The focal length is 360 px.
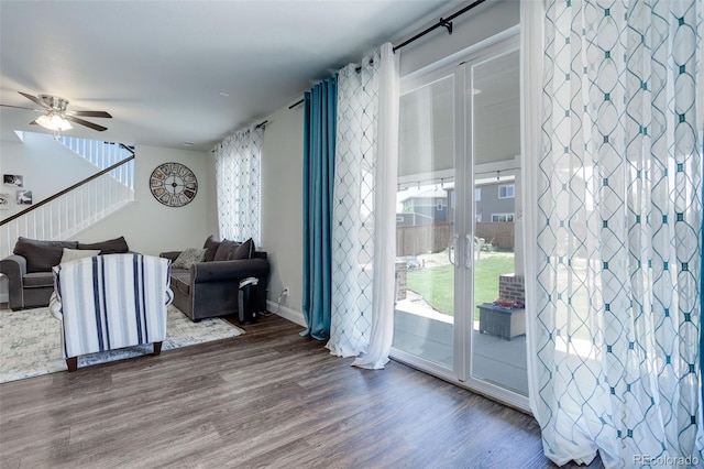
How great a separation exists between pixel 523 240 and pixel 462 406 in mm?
1088

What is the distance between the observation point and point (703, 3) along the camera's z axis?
1.37m

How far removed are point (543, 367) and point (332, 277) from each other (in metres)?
1.91

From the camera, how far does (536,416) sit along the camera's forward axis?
1.89 m

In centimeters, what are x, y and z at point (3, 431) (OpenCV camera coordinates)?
(-190, 107, 194)

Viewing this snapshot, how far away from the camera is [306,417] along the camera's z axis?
2.08 metres

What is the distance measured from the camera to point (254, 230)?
4875 millimetres

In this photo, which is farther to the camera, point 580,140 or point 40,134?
point 40,134

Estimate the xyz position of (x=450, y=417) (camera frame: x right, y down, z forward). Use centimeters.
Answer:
(58, 107, 209)

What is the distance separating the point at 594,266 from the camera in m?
1.71

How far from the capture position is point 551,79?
1795 millimetres

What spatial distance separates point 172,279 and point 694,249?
4.87 meters

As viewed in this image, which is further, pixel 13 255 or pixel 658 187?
pixel 13 255

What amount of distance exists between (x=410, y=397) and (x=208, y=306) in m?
2.71

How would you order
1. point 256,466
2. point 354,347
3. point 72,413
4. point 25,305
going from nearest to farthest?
point 256,466, point 72,413, point 354,347, point 25,305

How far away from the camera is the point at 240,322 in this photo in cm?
404

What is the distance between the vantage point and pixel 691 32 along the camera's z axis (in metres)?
1.38

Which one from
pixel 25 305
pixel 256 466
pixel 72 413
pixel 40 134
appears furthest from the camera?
pixel 40 134

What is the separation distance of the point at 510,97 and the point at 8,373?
406cm

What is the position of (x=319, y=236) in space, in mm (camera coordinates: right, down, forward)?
(-321, 16, 3520)

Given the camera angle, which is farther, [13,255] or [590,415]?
[13,255]

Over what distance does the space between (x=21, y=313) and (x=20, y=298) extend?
245 millimetres

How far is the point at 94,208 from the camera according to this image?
20.3 feet
